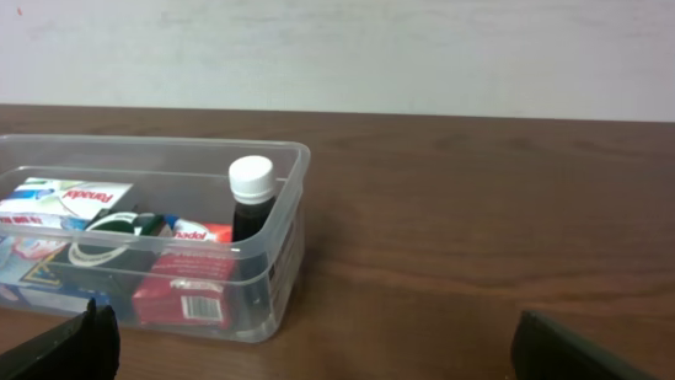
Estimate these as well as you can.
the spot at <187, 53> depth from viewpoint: 61.2 cm
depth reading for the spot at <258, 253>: 23.0 cm
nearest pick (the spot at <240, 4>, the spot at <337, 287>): the spot at <337, 287>
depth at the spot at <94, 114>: 67.3 cm
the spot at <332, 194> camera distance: 43.0 cm
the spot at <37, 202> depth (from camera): 33.8 cm
